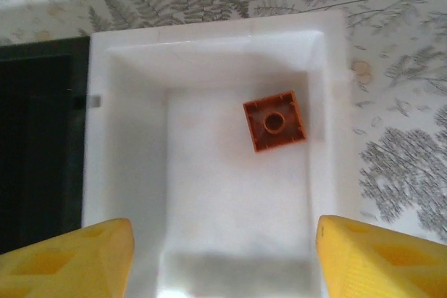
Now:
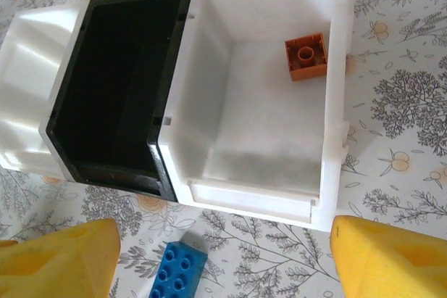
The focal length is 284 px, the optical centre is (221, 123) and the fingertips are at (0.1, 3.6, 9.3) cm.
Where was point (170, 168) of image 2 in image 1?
out of view
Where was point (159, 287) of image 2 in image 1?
out of view
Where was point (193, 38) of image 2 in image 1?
[103, 135]
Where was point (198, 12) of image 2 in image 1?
[105, 93]
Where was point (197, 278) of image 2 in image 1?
out of view
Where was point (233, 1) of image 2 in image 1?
[159, 59]
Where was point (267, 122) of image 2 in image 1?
[231, 209]
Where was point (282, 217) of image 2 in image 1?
out of view
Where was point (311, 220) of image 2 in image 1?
out of view
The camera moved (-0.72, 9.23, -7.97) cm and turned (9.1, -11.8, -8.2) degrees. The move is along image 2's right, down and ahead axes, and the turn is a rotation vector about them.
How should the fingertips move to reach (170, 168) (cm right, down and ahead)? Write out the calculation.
Same point in image 1: out of view, so can't triangulate
Estimated depth ≈ 21.3 cm
Right of the camera = (x - centre x) × depth / focal length = (170 - 221) × 21.3 / 284 = -3.8 cm
Down from the camera = (y - centre y) × depth / focal length = (168 - 123) × 21.3 / 284 = 3.4 cm
From the fingertips = (right, down, depth) - fingertips = (-3.8, 3.4, 21.3) - (0.1, 3.6, 9.3) = (-3.9, -0.2, 12.0) cm
Between the fingers? no
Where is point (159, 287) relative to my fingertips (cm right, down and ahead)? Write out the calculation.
Same point in image 1: out of view, so can't triangulate
Estimated depth ≈ 23.0 cm
Right of the camera = (x - centre x) × depth / focal length = (159 - 221) × 23.0 / 284 = -5.0 cm
Down from the camera = (y - centre y) × depth / focal length = (287 - 123) × 23.0 / 284 = 13.3 cm
From the fingertips = (right, down, depth) - fingertips = (-5.0, 13.3, 23.0) - (0.1, 3.6, 9.3) = (-5.1, 9.7, 13.7) cm
Between the fingers? no
